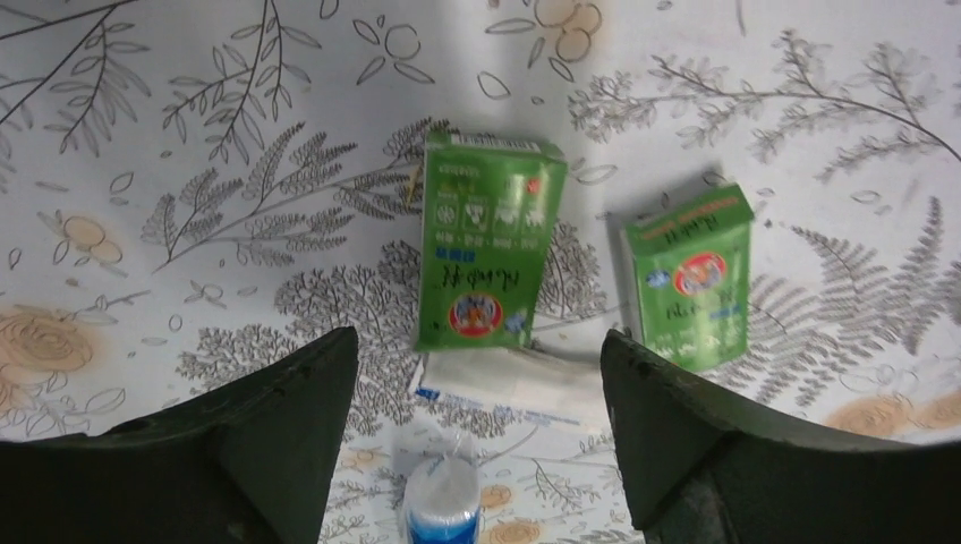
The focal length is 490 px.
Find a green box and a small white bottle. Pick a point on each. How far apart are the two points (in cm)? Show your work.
Green box: at (492, 176), depth ≈ 11.7 cm
Small white bottle: at (442, 492), depth ≈ 18.9 cm
Difference in the image plane ≈ 10.9 cm
Depth difference = 18.9 − 11.7 = 7.2 cm
Distance = √(difference in the image plane² + depth difference²) = √(10.9² + 7.2²) = 13.1 cm
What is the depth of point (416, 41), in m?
0.115
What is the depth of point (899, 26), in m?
0.121
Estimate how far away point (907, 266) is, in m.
0.168
